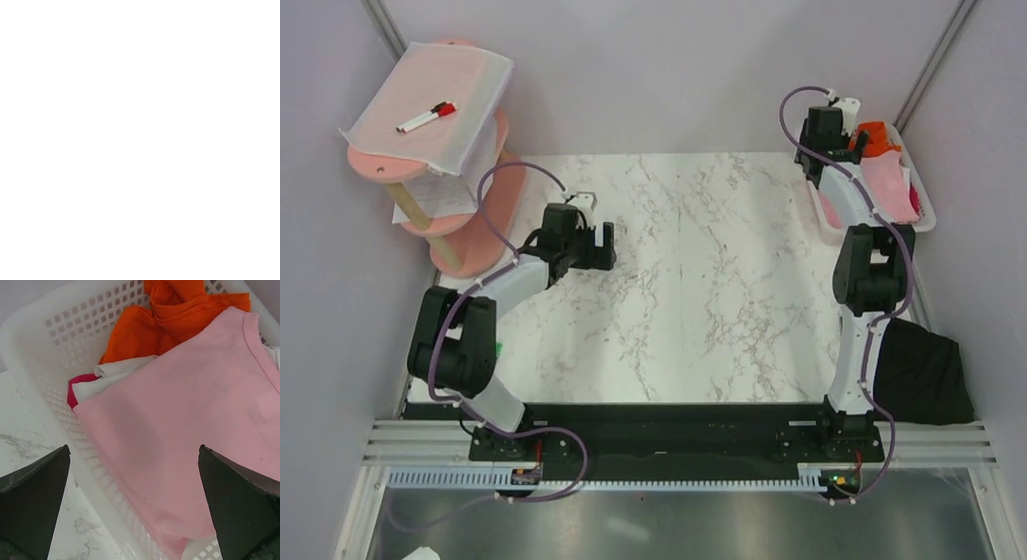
how far is the light pink t-shirt located at (201, 414) off the gripper centerline, left or right? Give it in centimeters.
right: 7.3 cm
lateral delta fingertips to the white perforated basket located at (67, 350)
Give it in centimeters.
left: 7.6 cm
